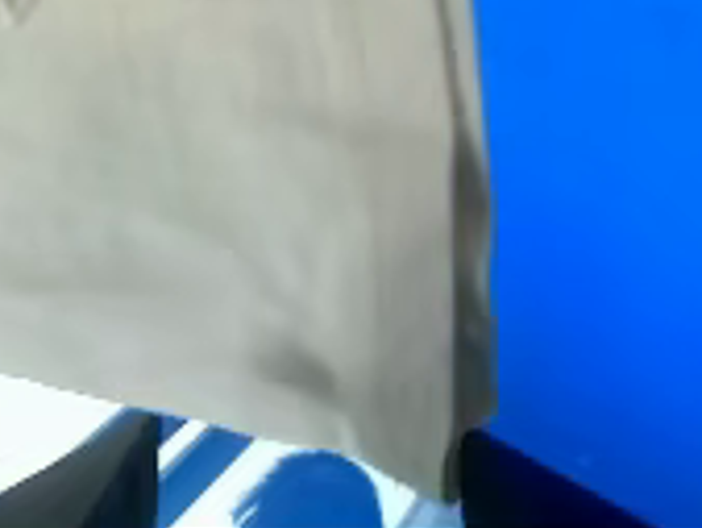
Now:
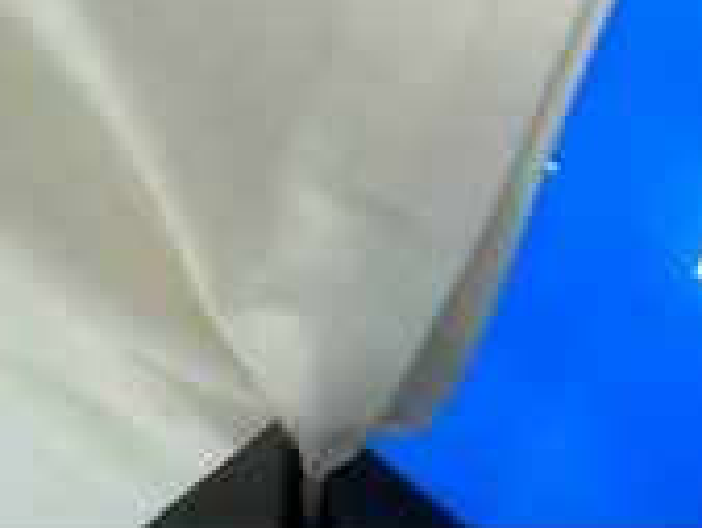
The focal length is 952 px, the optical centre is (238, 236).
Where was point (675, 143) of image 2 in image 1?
out of view
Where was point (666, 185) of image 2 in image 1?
out of view
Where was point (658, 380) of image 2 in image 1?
out of view
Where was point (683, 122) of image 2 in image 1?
out of view
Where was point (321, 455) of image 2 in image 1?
on the gripper
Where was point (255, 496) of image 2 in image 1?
on the gripper
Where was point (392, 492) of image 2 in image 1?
on the gripper
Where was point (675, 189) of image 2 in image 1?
out of view
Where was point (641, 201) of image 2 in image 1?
out of view
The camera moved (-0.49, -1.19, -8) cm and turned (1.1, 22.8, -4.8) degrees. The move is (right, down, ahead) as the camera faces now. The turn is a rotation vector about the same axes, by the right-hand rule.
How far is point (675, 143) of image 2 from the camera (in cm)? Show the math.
Match in image 1: out of view, so can't triangulate
Depth ≈ 20.3 cm
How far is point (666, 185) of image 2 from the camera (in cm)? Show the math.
Match in image 1: out of view, so can't triangulate
Depth ≈ 20.7 cm
